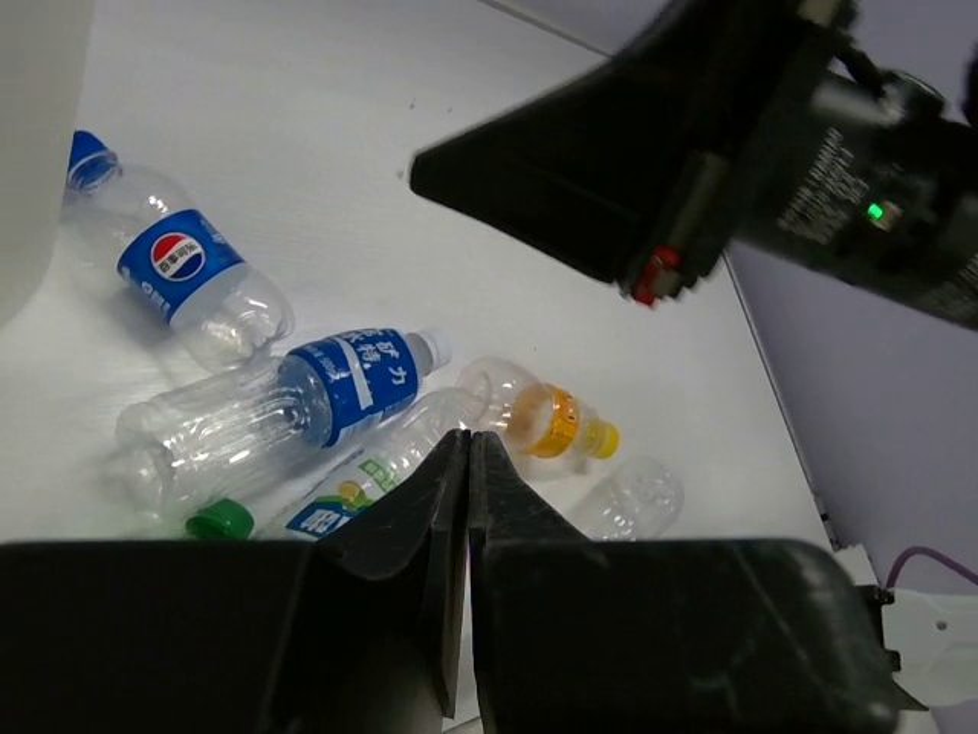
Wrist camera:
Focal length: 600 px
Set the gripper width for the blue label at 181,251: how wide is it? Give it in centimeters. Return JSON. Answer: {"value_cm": 5.3}
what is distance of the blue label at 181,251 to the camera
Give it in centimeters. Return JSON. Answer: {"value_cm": 32.2}
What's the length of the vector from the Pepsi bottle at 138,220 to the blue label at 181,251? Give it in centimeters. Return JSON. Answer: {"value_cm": 5.4}
